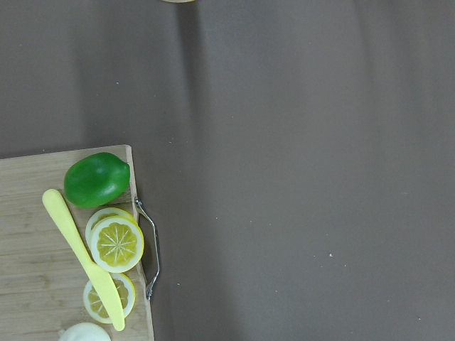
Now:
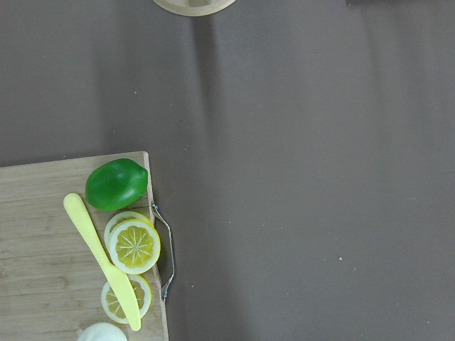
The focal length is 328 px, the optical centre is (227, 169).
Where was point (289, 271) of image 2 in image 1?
[278, 267]
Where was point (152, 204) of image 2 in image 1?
[135, 200]
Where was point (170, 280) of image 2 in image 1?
[155, 278]
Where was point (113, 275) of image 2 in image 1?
[95, 274]
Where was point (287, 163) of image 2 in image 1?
[276, 157]
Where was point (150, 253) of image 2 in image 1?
[133, 251]
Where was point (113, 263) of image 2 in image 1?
[95, 262]
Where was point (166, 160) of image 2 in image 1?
[149, 154]
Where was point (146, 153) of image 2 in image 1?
[128, 147]
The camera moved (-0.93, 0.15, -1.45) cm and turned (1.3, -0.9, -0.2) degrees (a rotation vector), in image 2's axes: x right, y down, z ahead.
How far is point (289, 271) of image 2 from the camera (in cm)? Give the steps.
Match in image 1: (278, 267)
Lens distortion: small
Without the rotation = (278, 267) rotated by (-1.3, 0.9, 0.2) degrees = (283, 276)
Disparity in x = 283 - 289 = -6 px, too small to triangulate
Depth ≈ 38.4 cm
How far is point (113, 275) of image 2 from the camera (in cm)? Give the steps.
Match in image 1: (95, 274)
Lens distortion: small
Without the rotation = (95, 274) rotated by (-1.3, 0.9, 0.2) degrees = (100, 281)
Disparity in x = 100 - 113 = -13 px
Pixels from centre = 100 - 227 = -127 px
Depth = (focal length * move right - pixels from centre * move ahead) / disparity = (328 * (-0.93) - (-127) * (-1.45)) / (-13) = (-305.04 - 184.15) / (-13) = -489.19 / (-13) = 37.6 cm
